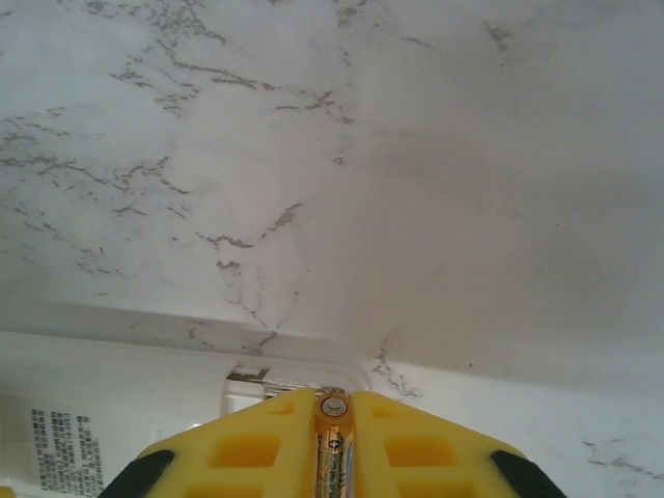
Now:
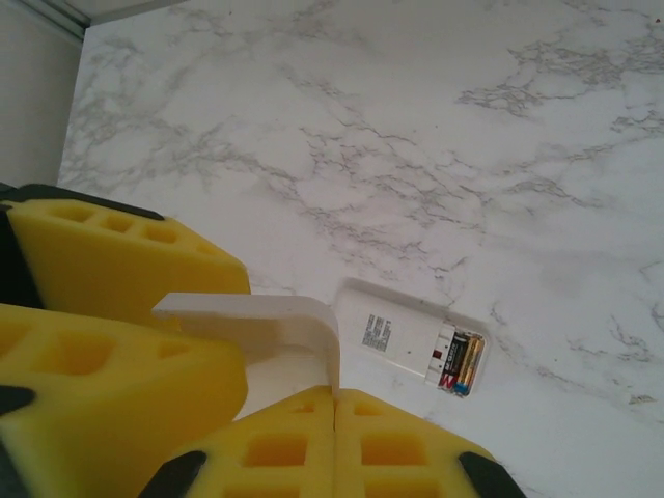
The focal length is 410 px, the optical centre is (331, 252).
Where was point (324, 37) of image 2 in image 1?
out of view
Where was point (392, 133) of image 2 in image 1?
out of view
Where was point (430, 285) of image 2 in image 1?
[206, 290]
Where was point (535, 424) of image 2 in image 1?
out of view
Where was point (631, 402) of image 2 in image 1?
out of view
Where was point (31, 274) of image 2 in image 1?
out of view
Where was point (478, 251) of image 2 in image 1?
[335, 184]
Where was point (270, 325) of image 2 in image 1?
moved
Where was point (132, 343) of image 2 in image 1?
moved
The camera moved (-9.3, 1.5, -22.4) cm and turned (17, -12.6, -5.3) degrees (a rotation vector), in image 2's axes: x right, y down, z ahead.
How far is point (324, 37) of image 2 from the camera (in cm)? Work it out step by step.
Match in image 1: out of view, so can't triangulate
Depth by eye: about 41.7 cm
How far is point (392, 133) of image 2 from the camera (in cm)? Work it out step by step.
Match in image 1: out of view, so can't triangulate
Depth by eye: about 37.0 cm
